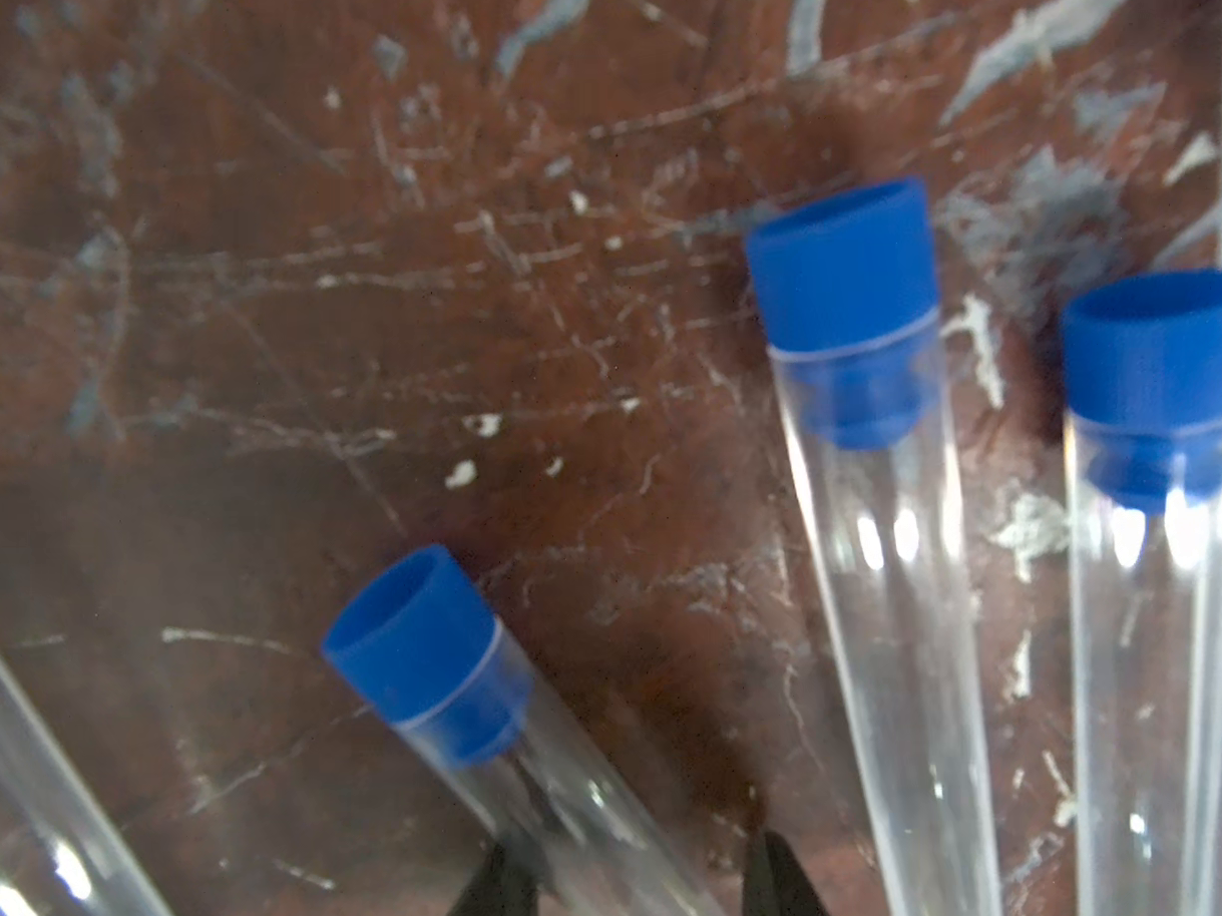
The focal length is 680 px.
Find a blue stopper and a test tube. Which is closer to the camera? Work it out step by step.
Blue stopper: at (1157, 335), depth ≈ 6.0 cm
Test tube: at (535, 782), depth ≈ 8.7 cm
Depths: 6.0 < 8.7
Closer to the camera: blue stopper
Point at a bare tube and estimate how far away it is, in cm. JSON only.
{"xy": [34, 890], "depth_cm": 9.3}
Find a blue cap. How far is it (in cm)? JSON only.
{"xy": [442, 656], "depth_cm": 7.0}
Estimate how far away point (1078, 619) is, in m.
0.08
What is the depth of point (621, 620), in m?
0.08
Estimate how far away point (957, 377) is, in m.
0.07
